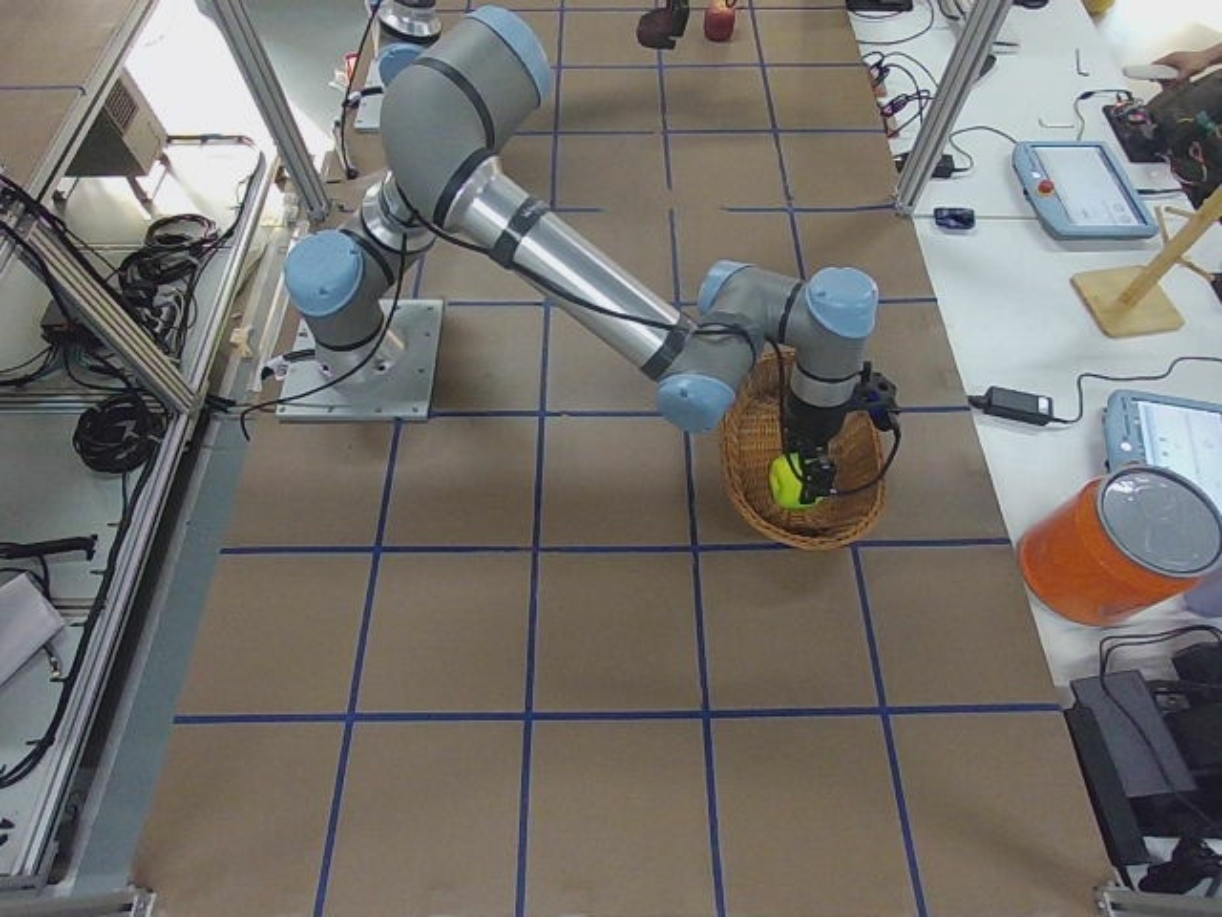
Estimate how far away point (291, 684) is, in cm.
96.7
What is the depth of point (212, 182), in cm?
246.7
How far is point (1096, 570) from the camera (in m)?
0.95
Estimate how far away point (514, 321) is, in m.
1.28
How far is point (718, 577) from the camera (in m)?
1.04
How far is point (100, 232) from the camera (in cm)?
230.9
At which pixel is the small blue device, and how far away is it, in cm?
(946, 216), 149.8 cm
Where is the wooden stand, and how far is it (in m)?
(1129, 300), 1.367 m
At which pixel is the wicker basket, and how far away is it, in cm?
(755, 430), 114.4 cm
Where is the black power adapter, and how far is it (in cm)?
(1024, 405), 125.0 cm
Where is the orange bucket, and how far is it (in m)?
(1110, 547), 0.928 m
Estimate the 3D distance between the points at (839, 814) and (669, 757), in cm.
22.0
